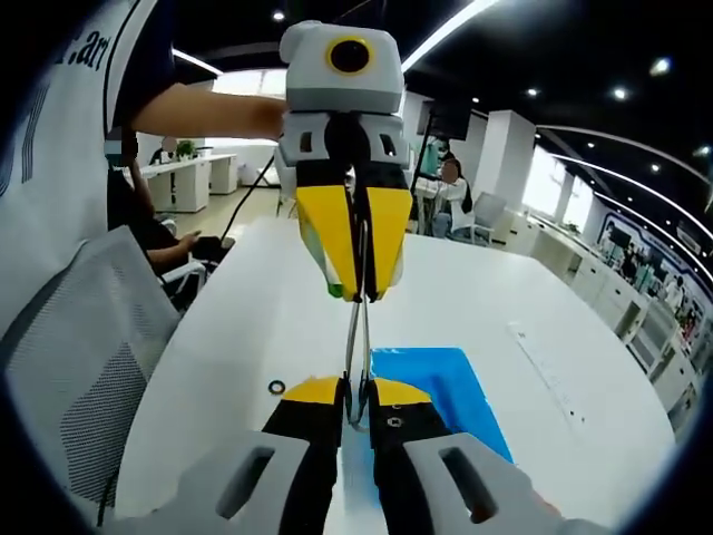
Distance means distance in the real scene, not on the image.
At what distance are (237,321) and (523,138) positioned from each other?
456.7 cm

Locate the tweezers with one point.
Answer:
(359, 346)

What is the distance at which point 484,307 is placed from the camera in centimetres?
45.3

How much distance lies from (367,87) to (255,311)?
1.047 ft

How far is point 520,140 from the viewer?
9.276 feet

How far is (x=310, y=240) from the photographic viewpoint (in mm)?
96

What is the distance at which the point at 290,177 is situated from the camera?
0.105 metres

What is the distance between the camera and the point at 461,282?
1.743 ft

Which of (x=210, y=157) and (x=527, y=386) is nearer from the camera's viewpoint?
(x=527, y=386)

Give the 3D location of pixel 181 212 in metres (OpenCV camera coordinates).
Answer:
(-2.547, -0.872, 2.590)

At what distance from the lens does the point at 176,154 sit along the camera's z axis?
7.697ft

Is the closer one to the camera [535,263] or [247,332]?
[247,332]

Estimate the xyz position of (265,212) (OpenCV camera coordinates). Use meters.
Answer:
(-1.249, -0.817, 2.920)

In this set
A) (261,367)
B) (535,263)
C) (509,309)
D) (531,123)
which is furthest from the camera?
(531,123)

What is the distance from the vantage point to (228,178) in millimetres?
3356

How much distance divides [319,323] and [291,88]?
29.6cm

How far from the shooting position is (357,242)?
0.300 ft

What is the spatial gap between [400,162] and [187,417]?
29.2 centimetres
